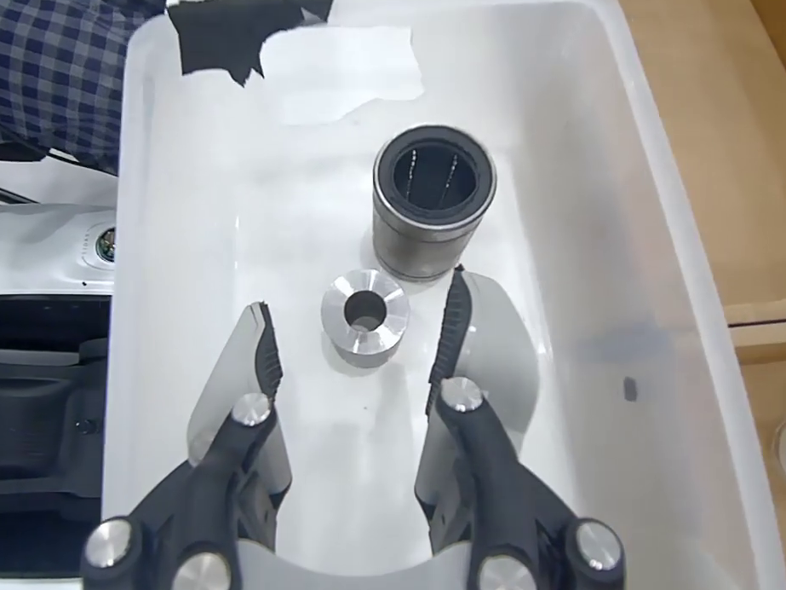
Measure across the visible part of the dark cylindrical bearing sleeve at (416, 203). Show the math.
Physical size ≈ 4.8 cm
Edges: (373, 203), (490, 203)
Size in the image = 490 - 373 = 117 px
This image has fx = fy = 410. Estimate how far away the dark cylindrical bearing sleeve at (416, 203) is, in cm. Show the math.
Distance = focal length × physical size / size in the image = 410 × 4.8 / 117 = 16.8 cm
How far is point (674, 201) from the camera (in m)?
0.134
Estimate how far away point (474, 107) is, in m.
0.215
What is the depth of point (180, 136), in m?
0.189
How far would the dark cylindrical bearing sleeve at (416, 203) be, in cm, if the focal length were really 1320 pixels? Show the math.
Distance = focal length × physical size / size in the image = 1320 × 4.8 / 117 = 54.2 cm
